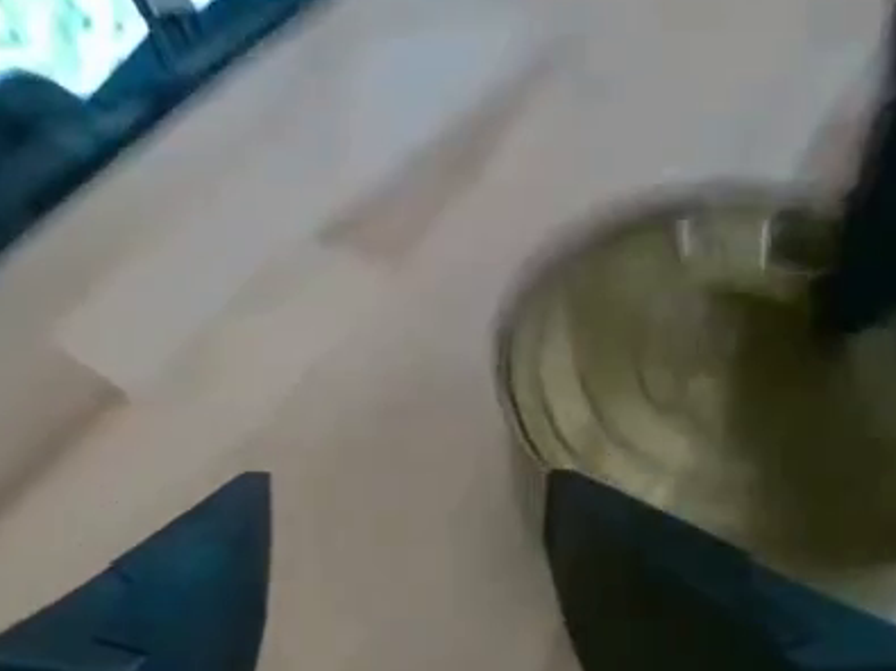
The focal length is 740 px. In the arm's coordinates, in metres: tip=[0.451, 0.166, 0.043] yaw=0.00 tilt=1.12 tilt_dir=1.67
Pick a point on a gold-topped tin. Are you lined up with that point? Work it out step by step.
Gold-topped tin: pixel (876, 409)
Spot straight below the gripper: (453, 627)
Gap right in the picture ≈ 0.087 m
Gap up in the picture ≈ 0.032 m
Picture right, in the arm's axes = (cos(yaw), sin(yaw)) = (cos(0.00), sin(0.00)) = (1.000, 0.000)
Picture up, in the arm's axes = (-sin(yaw), cos(yaw)) = (0.000, 1.000)
Move = gap right × picture right + gap up × picture up = 0.087 × (1.000, 0.000) + 0.032 × (0.000, 1.000) = (0.087, 0.032) m
Goal = tip + move = (0.451, 0.166) + (0.087, 0.032) = (0.538, 0.198) m
Distance to move = √(0.087² + 0.032²) = 0.093 m
Lined up (within 0.02 m)? 0.093 ≥ 0.02, so no
